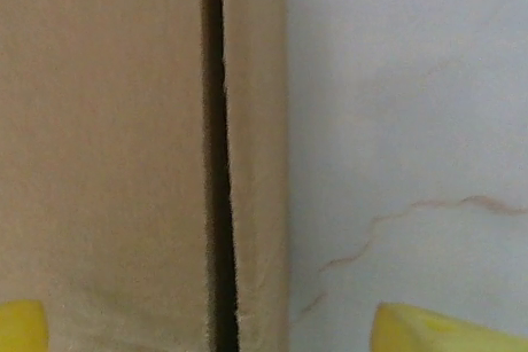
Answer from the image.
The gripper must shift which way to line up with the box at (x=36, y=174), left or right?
left
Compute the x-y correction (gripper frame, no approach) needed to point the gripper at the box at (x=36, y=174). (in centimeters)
left 4.0, then up 2.3
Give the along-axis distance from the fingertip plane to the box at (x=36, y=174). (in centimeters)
2.2
